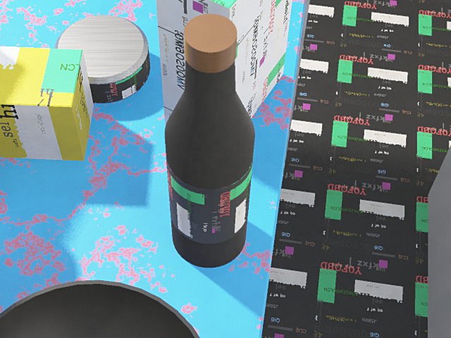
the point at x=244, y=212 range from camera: 55.5 cm
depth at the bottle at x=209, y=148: 47.4 cm
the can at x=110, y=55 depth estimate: 67.6 cm
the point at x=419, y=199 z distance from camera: 173.1 cm
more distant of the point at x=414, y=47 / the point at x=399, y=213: the point at x=414, y=47
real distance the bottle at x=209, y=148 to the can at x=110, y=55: 23.9 cm
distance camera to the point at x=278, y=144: 66.8 cm
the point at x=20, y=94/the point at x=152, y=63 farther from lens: the point at x=152, y=63
